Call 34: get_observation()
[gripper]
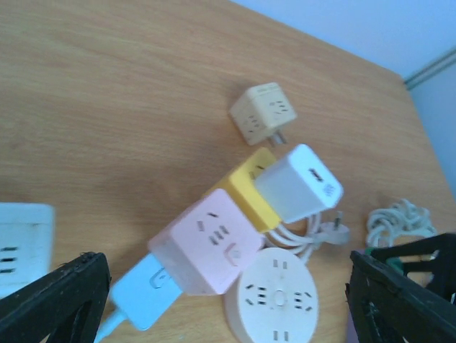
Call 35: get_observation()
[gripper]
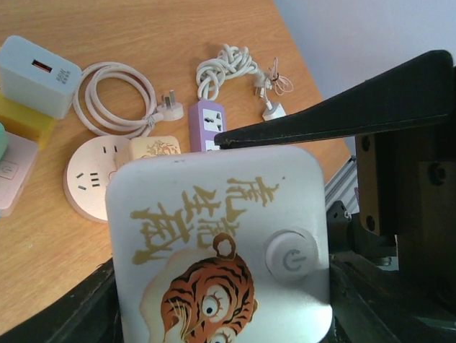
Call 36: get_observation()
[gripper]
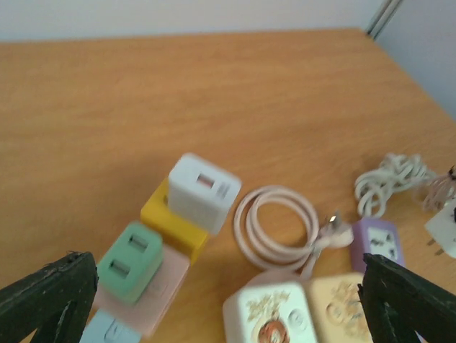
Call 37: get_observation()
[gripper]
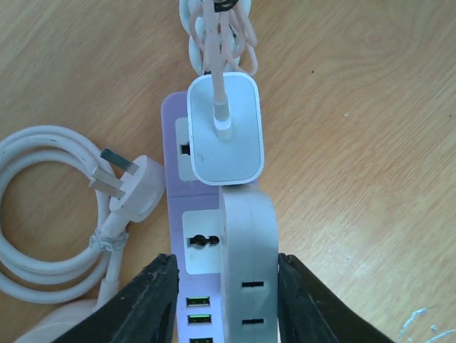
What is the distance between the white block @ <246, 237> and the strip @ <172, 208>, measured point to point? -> Looks like 5.7 cm.
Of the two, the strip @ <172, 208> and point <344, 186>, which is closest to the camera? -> The strip @ <172, 208> is closer.
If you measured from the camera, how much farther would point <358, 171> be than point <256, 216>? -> Close to 8.7 cm.
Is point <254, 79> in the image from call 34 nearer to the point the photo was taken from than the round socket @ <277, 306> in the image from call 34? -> no
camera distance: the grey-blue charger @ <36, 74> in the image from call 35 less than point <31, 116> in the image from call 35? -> yes
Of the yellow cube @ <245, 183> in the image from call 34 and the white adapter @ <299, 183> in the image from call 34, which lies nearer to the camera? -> The white adapter, it seems.
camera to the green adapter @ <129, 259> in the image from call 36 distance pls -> The green adapter @ <129, 259> in the image from call 36 sits about 16.9 cm away.
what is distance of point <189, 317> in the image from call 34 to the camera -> 26.0 cm or so.
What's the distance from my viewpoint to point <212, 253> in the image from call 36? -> About 31.5 cm.
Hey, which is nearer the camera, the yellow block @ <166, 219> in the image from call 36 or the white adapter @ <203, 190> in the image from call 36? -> Looks like the white adapter.
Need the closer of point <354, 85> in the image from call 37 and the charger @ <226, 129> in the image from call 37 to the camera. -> Going with the charger @ <226, 129> in the image from call 37.
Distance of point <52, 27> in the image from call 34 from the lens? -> Close to 30.3 cm.
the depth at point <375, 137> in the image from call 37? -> I'd say 17.5 cm.
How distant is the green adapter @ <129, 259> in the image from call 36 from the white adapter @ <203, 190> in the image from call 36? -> They're about 6.6 cm apart.
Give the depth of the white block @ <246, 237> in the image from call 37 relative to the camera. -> About 8.7 cm from the camera.
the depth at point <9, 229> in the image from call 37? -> I'd say 18.2 cm.
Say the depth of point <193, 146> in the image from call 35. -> Maybe 42.1 cm.
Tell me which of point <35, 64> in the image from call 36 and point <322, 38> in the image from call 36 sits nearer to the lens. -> Point <35, 64> in the image from call 36, it seems.
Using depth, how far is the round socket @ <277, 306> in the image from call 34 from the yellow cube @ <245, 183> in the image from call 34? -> I'd say 13.1 cm.
